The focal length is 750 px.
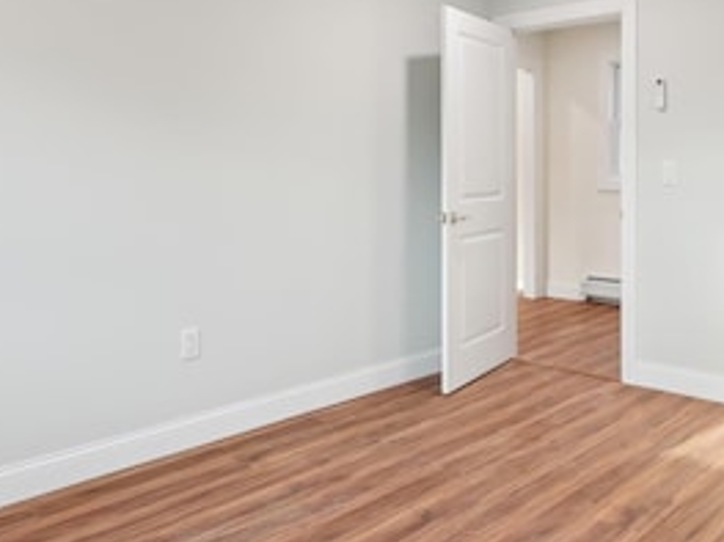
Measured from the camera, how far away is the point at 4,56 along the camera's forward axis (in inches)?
118

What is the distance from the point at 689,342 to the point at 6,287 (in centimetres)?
315

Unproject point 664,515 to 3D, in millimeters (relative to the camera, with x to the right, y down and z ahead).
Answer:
(1088, 860, 2680)

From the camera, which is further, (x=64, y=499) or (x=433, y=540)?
(x=64, y=499)

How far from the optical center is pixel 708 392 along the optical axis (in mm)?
3845

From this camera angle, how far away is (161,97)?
134 inches

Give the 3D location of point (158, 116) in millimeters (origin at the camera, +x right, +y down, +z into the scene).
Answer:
(-844, -686, 3405)

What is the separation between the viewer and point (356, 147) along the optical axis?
4140 mm

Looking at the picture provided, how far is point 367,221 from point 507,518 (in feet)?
6.34

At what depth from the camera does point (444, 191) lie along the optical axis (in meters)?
4.10

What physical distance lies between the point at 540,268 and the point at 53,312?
4525mm

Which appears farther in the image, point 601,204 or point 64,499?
point 601,204

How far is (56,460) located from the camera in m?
3.33

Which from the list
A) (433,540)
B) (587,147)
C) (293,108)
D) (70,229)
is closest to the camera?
(433,540)

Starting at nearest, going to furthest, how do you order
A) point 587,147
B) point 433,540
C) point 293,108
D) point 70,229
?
point 433,540 → point 70,229 → point 293,108 → point 587,147

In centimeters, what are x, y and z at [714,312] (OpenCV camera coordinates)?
(186, 22, 377)

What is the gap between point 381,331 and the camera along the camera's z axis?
14.3ft

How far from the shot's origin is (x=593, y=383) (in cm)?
422

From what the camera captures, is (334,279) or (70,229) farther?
(334,279)

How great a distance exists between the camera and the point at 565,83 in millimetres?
6446

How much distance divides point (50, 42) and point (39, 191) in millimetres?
573

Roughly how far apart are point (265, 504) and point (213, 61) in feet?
6.21

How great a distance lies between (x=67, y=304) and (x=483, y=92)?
2.37 metres
